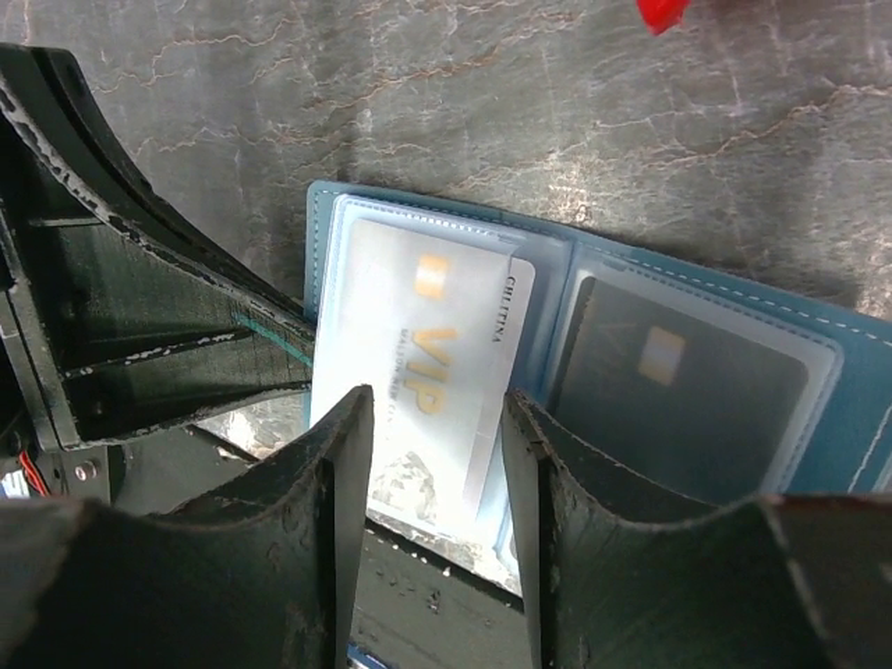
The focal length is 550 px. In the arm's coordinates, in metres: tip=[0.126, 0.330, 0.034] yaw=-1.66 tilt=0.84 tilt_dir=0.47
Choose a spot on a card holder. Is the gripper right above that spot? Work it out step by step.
Card holder: pixel (818, 404)
Spot straight below the gripper: (442, 397)
Offset right in the picture ≈ 0.086 m
Offset up in the picture ≈ 0.012 m
Picture right, in the arm's axes = (cos(yaw), sin(yaw)) = (cos(-1.66), sin(-1.66)) = (-0.089, -0.996)
Picture up, in the arm's axes = (-sin(yaw), cos(yaw)) = (0.996, -0.089)
Move = offset right · picture right + offset up · picture up = 0.086 · (-0.089, -0.996) + 0.012 · (0.996, -0.089) = (0.004, -0.087) m
New position = tip + move = (0.126, 0.330) + (0.004, -0.087) = (0.130, 0.243) m
Distance to move = √(0.004² + (-0.087)²) = 0.087 m
Lined up (within 0.02 m)? 0.087 ≥ 0.02, so no
